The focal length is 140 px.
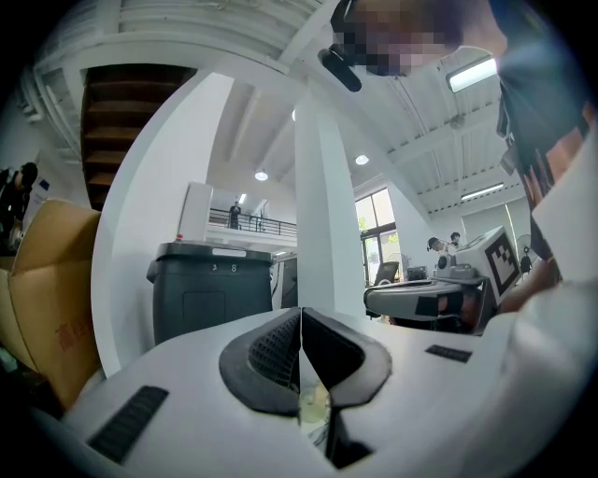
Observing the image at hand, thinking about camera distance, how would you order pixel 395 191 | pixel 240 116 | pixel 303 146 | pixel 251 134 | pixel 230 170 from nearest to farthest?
1. pixel 303 146
2. pixel 240 116
3. pixel 251 134
4. pixel 395 191
5. pixel 230 170

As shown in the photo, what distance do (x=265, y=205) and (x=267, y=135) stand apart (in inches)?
120.58

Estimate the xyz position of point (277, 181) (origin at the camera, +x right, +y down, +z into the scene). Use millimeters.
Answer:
(-1137, -2812, 6707)

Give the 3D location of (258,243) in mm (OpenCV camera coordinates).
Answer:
(-1820, 245, 6030)

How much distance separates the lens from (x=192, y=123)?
76.5 cm

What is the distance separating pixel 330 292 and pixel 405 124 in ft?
7.24

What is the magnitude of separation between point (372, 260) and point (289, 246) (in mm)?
3899

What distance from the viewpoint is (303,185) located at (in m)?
0.73

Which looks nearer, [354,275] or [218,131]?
[354,275]

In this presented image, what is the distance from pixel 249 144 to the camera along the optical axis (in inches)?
184.93

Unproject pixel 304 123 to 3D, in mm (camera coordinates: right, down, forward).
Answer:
(30, -792, 818)

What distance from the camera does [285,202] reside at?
697.2cm

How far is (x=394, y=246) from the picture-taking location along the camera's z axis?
5003 mm

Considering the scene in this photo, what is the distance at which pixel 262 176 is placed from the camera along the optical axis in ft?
19.61

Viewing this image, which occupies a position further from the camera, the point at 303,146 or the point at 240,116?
the point at 240,116

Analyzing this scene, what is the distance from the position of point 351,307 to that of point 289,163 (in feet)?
20.35

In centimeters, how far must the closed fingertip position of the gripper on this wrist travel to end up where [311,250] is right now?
50.2

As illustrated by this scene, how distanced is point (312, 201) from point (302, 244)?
8.30 inches

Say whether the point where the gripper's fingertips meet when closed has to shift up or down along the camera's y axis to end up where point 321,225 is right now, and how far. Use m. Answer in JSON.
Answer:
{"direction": "up", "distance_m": 0.103}

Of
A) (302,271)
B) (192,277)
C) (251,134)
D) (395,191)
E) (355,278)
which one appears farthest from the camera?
(395,191)

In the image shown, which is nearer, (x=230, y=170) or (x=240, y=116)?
(x=240, y=116)

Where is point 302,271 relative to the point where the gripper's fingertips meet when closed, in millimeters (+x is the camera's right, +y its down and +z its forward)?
(4, 105, 541)

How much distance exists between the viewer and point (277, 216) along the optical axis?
6.77m

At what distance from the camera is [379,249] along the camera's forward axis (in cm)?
550.7

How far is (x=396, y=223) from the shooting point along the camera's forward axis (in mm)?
4902

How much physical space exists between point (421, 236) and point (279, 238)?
5891 millimetres

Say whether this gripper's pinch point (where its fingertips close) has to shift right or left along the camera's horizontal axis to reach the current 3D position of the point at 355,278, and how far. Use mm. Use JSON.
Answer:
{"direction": "right", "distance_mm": 222}
